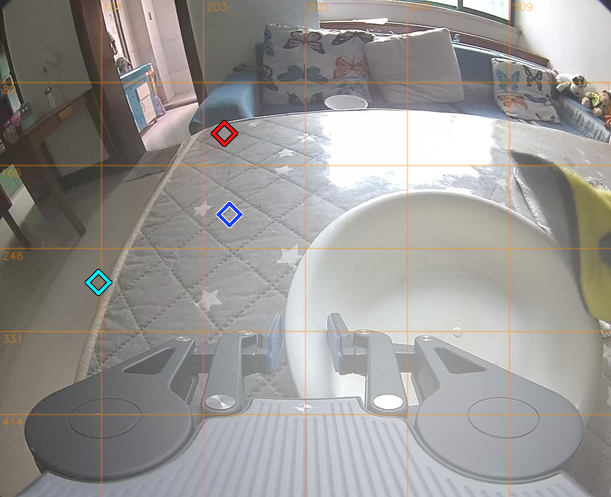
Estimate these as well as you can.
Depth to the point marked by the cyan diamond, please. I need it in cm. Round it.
Roughly 114 cm.

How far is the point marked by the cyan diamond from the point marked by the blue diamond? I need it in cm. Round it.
128 cm

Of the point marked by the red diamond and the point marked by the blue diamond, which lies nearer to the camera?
I'd say the point marked by the blue diamond.

